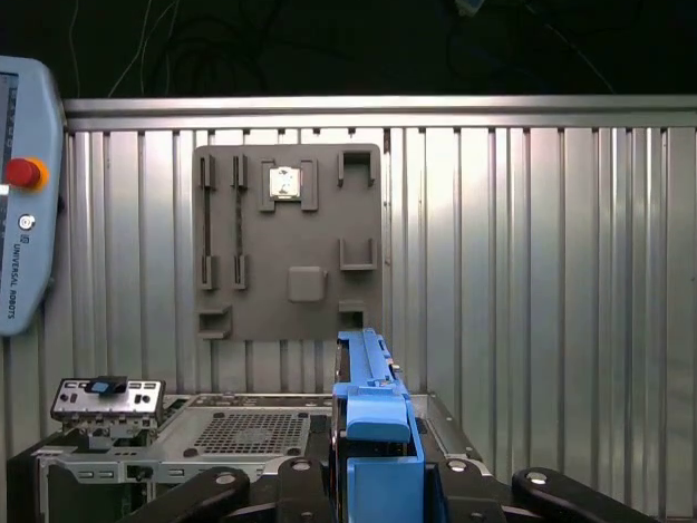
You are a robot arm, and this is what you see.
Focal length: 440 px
Query: Does the camera see the disk at x=374, y=423 at a greater distance than the spot at pixel x=184, y=260? (yes/no)
Result: No.
Query: how far apart the spot at pixel x=184, y=260 and the disk at x=374, y=423
Result: 42.7 centimetres.
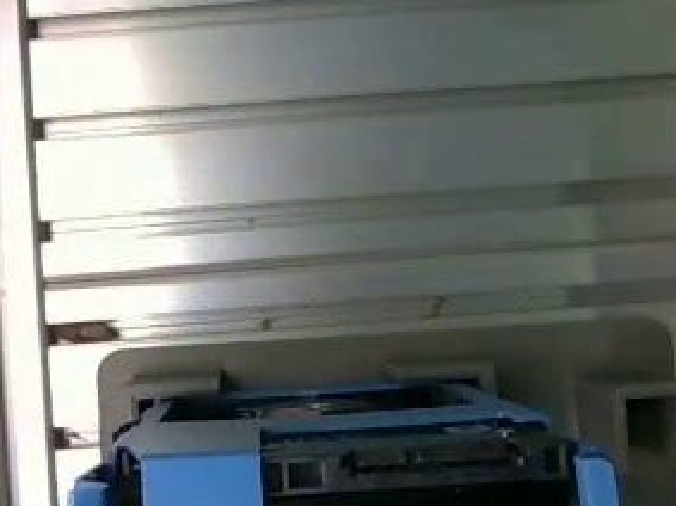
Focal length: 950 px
Query: Does the camera see the spot at pixel x=564, y=471 at a greater distance than the pale grey holder at x=629, y=433? (yes/no)
Result: No.
Query: how far apart the spot at pixel x=638, y=421 and the pale grey holder at x=629, y=433
Result: 0.7 centimetres.
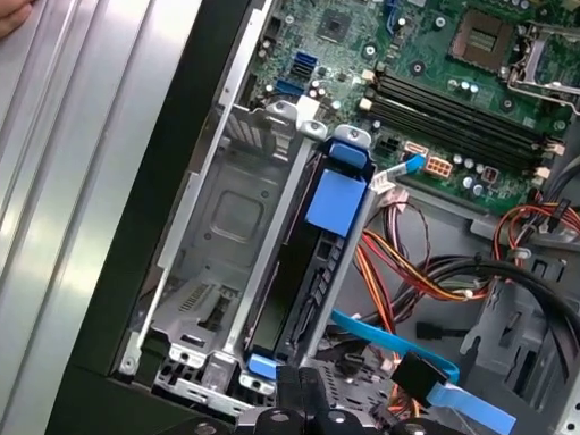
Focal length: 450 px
Query: Does the camera see the disk at x=327, y=276 at a greater distance than the motherboard at x=440, y=25? (yes/no)
Result: No.
Query: how far apart the disk at x=327, y=276 and the motherboard at x=440, y=25
Result: 23.5 centimetres.
